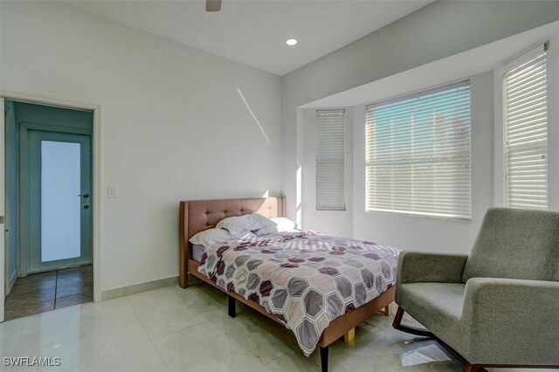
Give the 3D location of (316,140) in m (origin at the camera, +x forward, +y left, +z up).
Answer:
(4.21, -0.58, 0.72)

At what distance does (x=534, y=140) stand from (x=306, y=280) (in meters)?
2.33

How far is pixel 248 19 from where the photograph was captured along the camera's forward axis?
2.83 m

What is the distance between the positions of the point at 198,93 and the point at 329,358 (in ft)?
10.6

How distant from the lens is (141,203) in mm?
3061

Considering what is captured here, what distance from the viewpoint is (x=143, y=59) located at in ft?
10.1

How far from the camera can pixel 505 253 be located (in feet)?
6.45

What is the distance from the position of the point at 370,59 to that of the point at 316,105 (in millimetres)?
1096

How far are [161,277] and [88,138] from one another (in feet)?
8.34

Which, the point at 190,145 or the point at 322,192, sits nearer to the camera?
the point at 190,145

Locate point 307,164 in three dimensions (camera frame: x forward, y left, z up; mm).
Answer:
(4191, -431, 335)

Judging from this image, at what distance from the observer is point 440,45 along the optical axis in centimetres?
252

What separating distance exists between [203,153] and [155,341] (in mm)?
2185

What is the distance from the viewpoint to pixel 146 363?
184 centimetres

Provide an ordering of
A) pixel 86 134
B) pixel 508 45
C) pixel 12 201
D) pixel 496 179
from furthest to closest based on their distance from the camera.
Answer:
1. pixel 86 134
2. pixel 12 201
3. pixel 496 179
4. pixel 508 45

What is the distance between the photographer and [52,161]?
3816mm

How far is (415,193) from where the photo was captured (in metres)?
3.40

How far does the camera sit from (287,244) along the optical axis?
113 inches

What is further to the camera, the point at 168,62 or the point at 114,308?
the point at 168,62

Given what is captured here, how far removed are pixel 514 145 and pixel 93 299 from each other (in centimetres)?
447

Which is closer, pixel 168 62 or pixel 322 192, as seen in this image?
pixel 168 62

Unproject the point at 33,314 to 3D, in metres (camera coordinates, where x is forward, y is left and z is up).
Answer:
(2.51, 2.31, -1.21)

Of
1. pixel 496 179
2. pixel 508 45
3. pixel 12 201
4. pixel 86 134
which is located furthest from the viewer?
pixel 86 134
